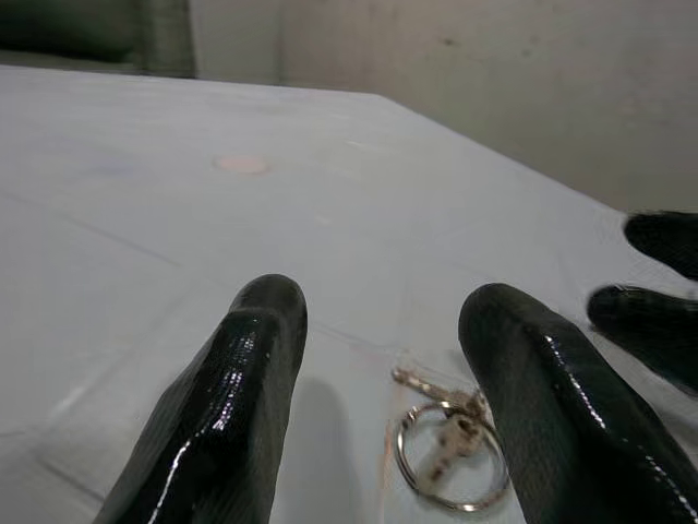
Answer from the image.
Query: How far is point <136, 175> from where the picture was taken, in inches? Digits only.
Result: 13.1
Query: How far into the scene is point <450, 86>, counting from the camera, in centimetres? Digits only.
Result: 92.6
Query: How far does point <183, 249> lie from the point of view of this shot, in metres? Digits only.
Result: 0.250
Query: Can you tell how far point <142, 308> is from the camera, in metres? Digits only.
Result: 0.199
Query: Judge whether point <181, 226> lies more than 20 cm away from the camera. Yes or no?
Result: Yes
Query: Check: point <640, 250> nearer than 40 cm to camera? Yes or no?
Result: Yes
